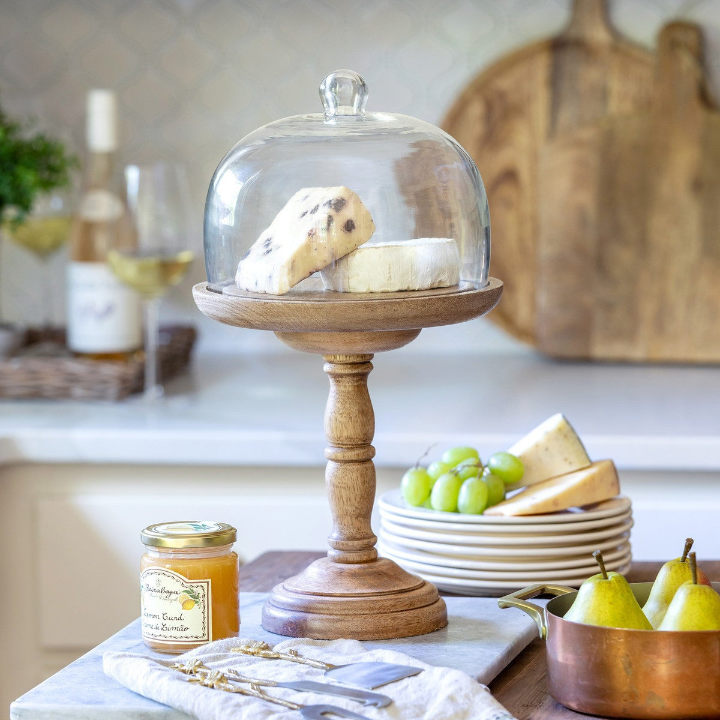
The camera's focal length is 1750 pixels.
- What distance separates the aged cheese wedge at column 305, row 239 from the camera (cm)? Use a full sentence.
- The aged cheese wedge at column 305, row 239 lies at roughly 119.6 centimetres from the camera.
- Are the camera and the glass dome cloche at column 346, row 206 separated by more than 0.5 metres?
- yes
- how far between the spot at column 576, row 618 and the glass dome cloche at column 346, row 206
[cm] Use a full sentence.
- The distance of the spot at column 576, row 618 from the glass dome cloche at column 346, row 206 is about 32.4 centimetres.
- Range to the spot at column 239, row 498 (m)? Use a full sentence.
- The spot at column 239, row 498 has a depth from the camera of 1.909 metres.
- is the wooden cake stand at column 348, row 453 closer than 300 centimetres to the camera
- yes
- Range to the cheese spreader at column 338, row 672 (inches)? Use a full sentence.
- Measured from the camera, the cheese spreader at column 338, row 672 is 45.0 inches away.
